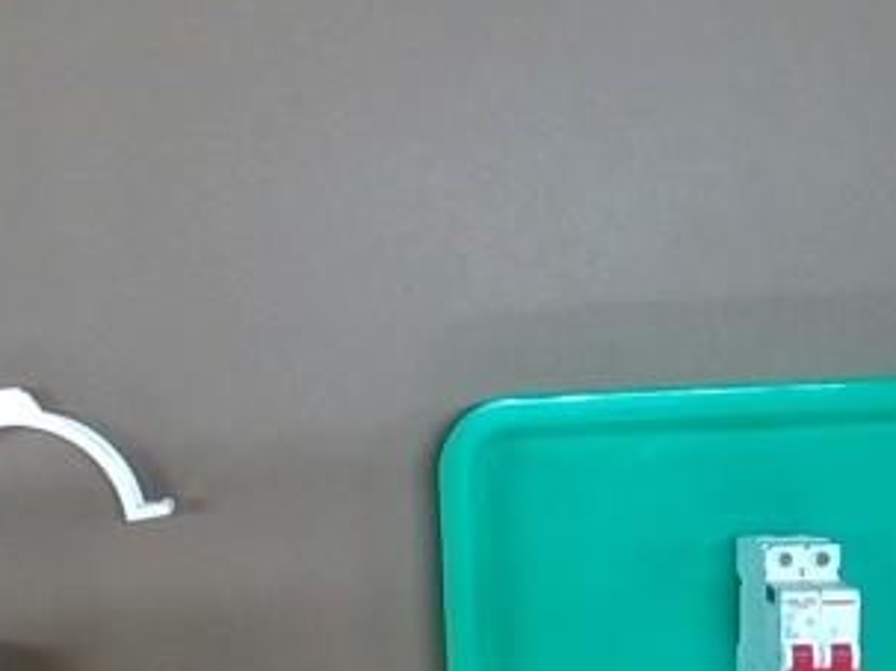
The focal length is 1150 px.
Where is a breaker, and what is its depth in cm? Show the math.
Location: (799, 613)
Opposite edges: (740, 620), (859, 620)
Apparent size = 859 − 740 = 119 px
Actual size ≈ 5.7 cm
Distance = focal length × actual size ÷ apparent size = 1150 × 5.7 ÷ 119 = 55.1 cm
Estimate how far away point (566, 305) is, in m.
0.570
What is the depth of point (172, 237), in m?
0.571
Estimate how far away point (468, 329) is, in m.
0.572
